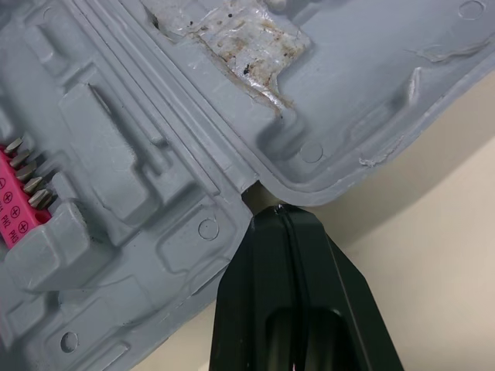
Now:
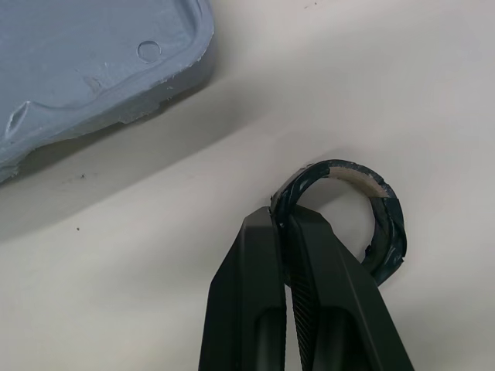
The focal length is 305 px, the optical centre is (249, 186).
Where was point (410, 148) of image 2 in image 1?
out of view
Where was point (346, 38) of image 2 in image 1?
out of view
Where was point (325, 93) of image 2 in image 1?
out of view
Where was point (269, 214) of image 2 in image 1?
on the gripper
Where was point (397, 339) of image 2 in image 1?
on the gripper
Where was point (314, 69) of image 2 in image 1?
out of view
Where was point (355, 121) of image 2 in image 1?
out of view
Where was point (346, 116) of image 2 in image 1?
out of view
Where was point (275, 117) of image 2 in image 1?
out of view
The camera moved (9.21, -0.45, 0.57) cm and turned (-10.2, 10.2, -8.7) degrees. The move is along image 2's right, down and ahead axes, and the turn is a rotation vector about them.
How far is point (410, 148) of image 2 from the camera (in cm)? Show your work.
In image 1: out of view, so can't triangulate
Depth by eye ≈ 10.7 cm
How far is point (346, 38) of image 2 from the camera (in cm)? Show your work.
In image 1: out of view, so can't triangulate
Depth by eye ≈ 11.1 cm
